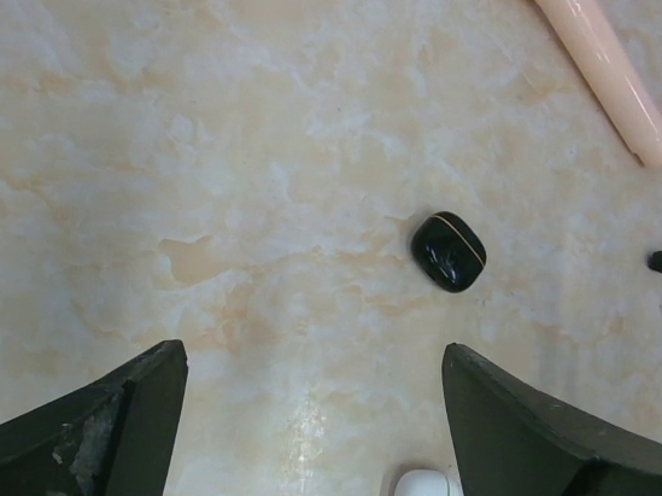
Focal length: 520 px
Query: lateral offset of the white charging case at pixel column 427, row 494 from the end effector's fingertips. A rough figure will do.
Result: 7 centimeters to the right
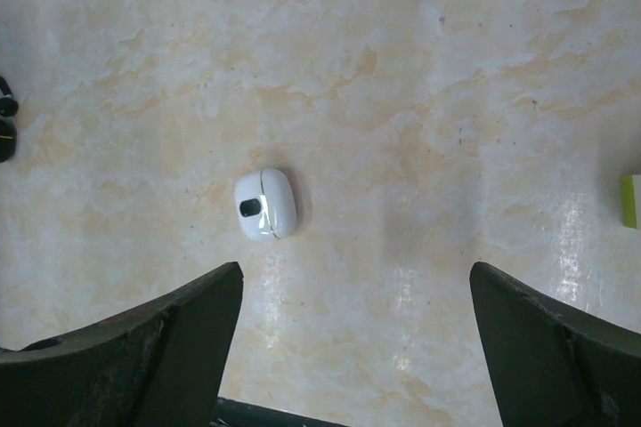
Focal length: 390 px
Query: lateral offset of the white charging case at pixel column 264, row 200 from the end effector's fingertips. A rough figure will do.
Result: 7 centimeters to the left
